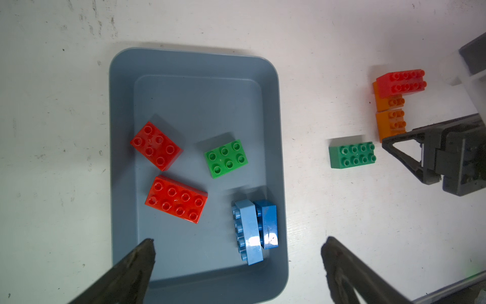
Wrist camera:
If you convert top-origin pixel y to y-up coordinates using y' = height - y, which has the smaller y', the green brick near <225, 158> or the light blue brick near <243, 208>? the light blue brick
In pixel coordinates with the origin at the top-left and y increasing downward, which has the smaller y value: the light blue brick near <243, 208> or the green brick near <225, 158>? the green brick
